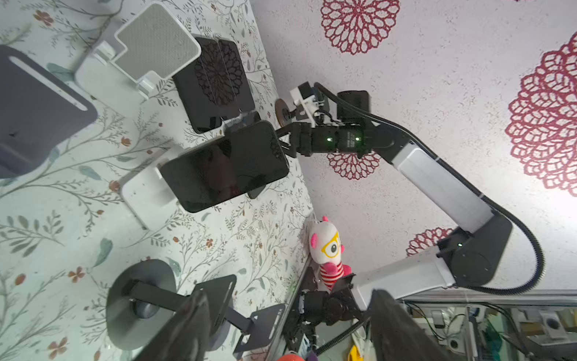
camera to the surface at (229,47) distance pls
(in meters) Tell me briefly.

That's 0.519 m.

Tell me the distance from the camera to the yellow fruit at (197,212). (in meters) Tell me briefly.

I can't find the yellow fruit in this picture.

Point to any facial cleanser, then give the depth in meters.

I can't see the facial cleanser here.

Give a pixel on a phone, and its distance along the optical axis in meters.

(224,170), 0.299 m

